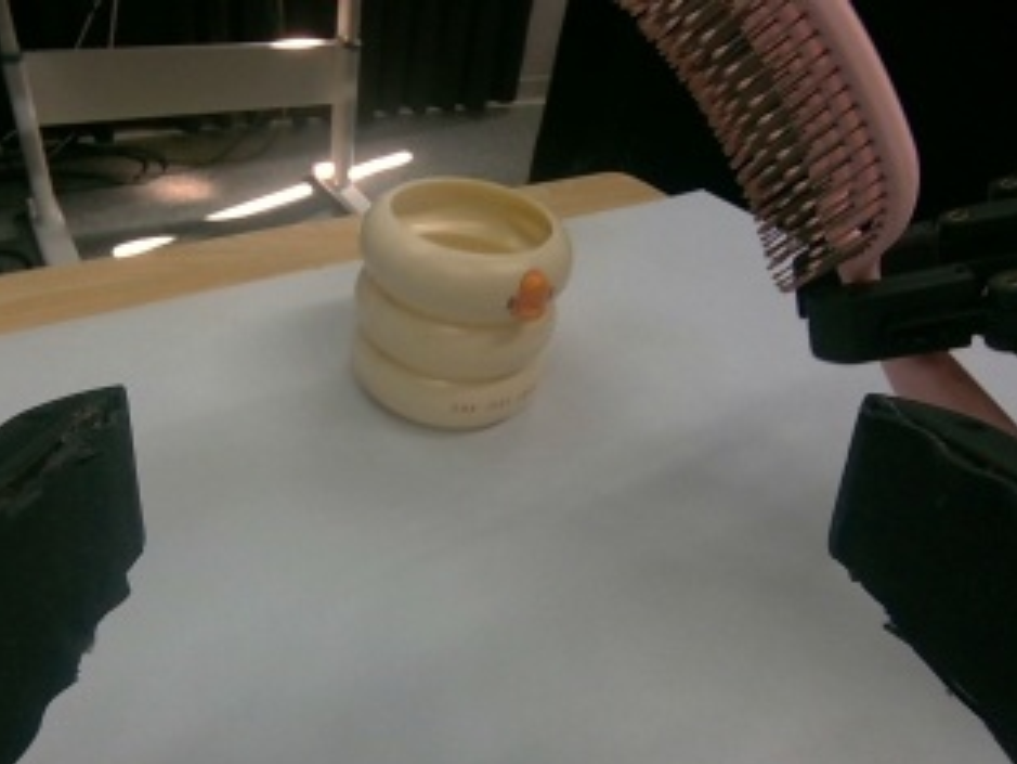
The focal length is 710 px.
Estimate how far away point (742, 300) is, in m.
0.51
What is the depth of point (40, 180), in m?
1.56
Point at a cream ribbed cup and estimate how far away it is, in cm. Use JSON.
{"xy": [463, 300], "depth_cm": 30.8}
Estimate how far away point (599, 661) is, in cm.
27.3
